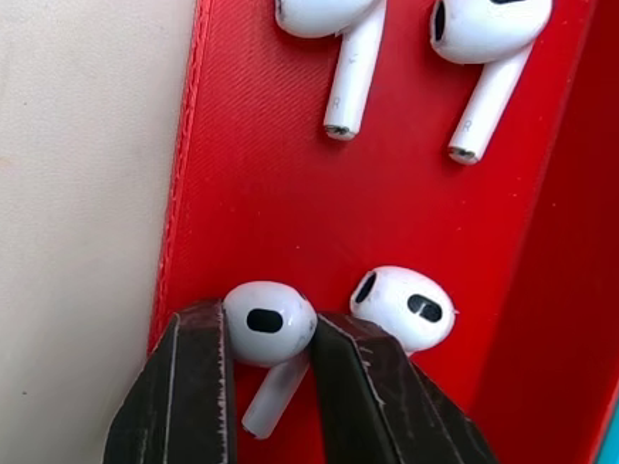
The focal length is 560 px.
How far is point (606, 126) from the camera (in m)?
0.093
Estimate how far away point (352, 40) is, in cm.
8.9
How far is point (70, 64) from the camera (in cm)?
9.3
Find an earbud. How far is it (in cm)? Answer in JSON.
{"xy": [490, 14], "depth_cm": 8.6}
